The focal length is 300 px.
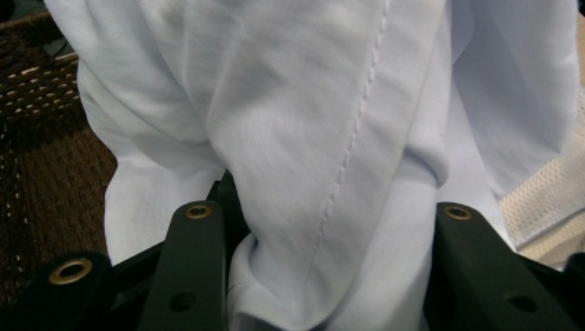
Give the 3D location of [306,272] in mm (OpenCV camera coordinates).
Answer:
(3, 23, 64)

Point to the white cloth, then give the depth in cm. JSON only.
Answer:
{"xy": [331, 124], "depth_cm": 6.0}

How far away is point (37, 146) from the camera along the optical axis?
320mm

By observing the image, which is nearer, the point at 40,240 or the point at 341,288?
the point at 341,288

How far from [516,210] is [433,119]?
0.36 metres

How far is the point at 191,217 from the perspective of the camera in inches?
3.00

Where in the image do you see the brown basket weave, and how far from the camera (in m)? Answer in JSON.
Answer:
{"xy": [42, 138], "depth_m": 0.323}

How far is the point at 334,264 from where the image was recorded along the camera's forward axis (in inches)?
2.42

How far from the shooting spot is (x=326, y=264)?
0.06m

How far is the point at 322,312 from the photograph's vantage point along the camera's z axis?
62 millimetres

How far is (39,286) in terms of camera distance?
5.6 centimetres

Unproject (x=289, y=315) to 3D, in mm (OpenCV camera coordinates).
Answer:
(0, 32, 63)

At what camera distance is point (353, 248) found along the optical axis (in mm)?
60

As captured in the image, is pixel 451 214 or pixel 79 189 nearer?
pixel 451 214

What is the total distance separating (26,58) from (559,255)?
1.986 feet

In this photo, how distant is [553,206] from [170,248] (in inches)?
17.25

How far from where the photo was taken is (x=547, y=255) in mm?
327
